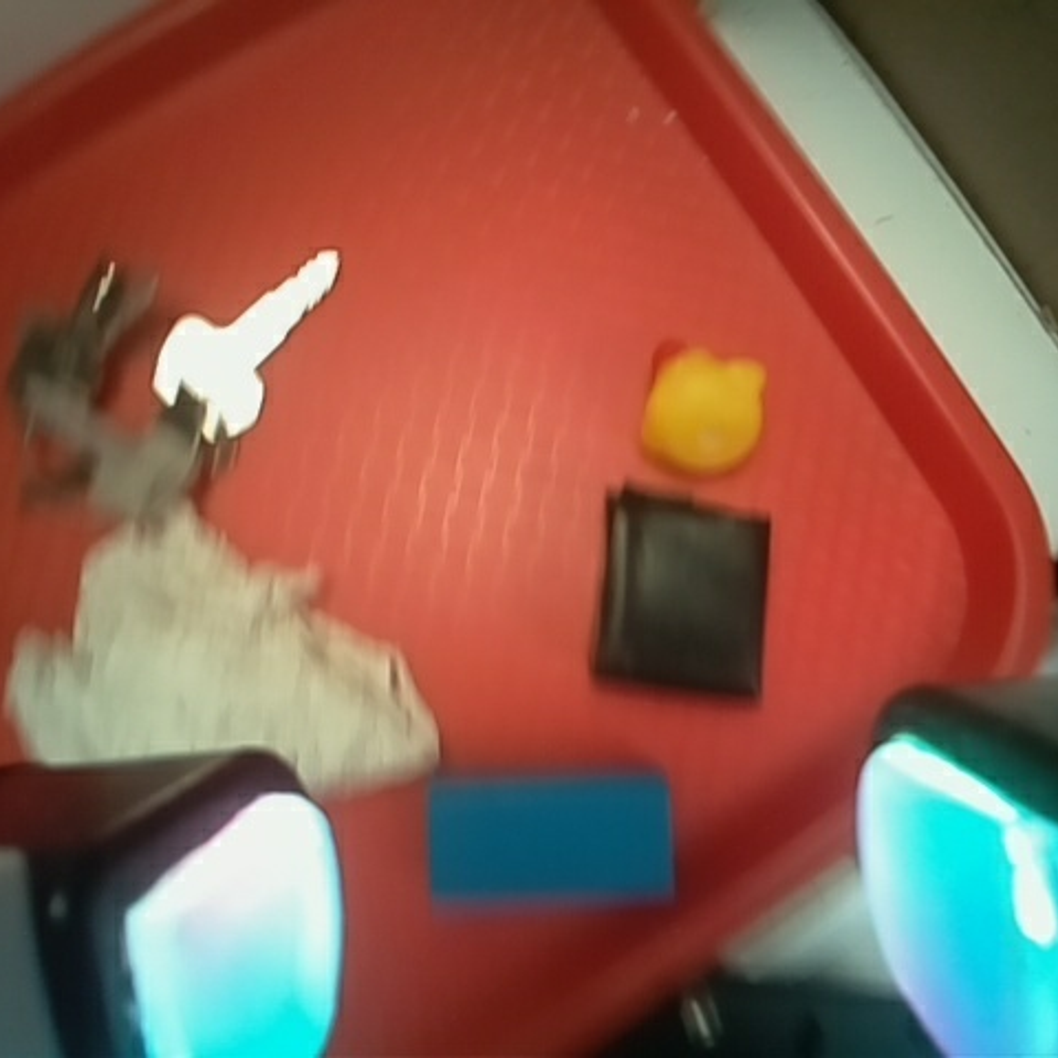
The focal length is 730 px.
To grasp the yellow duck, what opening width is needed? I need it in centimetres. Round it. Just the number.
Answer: 3
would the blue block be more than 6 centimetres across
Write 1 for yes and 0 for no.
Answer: 0
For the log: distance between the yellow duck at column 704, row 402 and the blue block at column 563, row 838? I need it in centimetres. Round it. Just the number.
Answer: 12
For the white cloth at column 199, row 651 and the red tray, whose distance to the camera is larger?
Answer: red tray
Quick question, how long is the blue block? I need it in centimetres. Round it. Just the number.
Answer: 6
